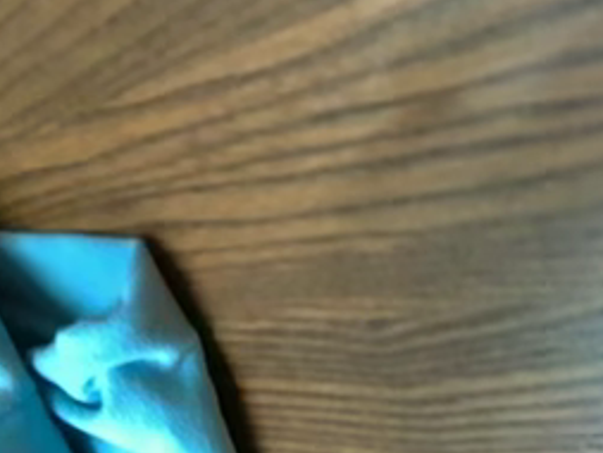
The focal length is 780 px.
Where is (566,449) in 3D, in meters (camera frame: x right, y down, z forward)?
(0.058, 0.049, 0.178)

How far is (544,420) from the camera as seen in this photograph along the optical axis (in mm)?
178

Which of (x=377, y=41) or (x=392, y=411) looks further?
(x=392, y=411)

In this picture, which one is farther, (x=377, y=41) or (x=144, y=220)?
(x=144, y=220)

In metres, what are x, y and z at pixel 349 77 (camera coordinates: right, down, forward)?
(0.010, -0.032, 0.168)

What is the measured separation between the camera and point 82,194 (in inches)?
9.10

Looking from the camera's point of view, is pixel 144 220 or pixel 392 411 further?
pixel 144 220

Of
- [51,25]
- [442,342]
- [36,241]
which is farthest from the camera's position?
[36,241]

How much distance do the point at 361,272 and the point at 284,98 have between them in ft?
0.15

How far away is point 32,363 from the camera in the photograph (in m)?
0.22

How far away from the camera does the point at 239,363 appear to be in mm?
225

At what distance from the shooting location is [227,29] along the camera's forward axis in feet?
0.59

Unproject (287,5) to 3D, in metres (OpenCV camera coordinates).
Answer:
(-0.003, -0.048, 0.168)

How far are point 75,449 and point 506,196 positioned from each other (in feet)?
0.48

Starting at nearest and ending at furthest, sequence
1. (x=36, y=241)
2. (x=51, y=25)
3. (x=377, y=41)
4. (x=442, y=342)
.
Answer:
(x=377, y=41), (x=442, y=342), (x=51, y=25), (x=36, y=241)

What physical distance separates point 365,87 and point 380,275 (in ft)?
0.15

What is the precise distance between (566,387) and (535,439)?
1.7cm

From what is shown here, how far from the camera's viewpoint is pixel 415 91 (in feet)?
0.53

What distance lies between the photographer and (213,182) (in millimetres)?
201

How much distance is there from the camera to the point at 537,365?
17.3 cm

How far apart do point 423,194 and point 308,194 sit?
2.9 cm

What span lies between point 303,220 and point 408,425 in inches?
2.31

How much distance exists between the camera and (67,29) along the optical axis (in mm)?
207
